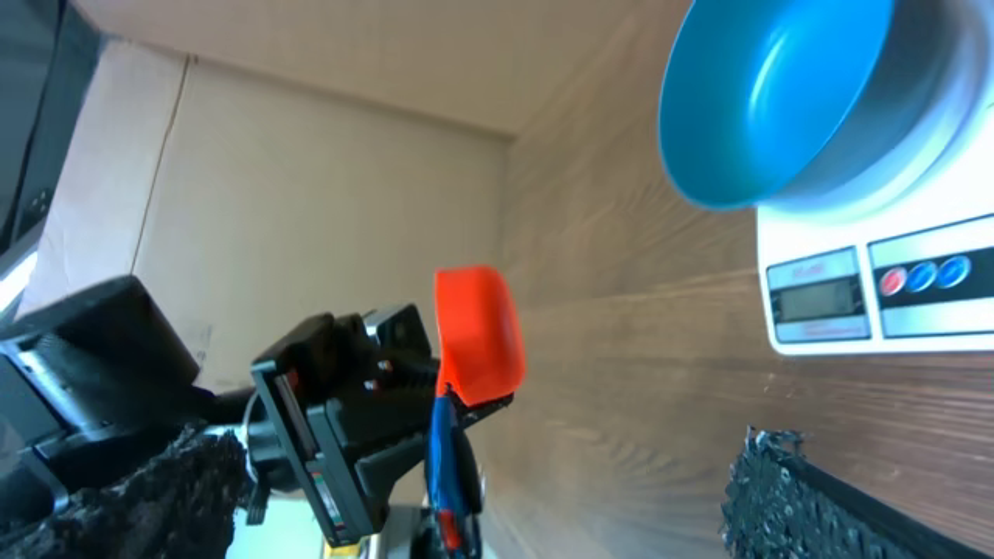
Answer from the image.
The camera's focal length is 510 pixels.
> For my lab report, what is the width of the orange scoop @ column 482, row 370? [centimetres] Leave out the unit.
3.5
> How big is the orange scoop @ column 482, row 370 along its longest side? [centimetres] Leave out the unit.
5.7
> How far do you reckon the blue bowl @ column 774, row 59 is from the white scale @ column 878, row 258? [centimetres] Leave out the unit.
15.1
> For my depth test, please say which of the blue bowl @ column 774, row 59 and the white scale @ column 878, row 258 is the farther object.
blue bowl
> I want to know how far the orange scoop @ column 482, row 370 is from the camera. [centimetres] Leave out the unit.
20.4
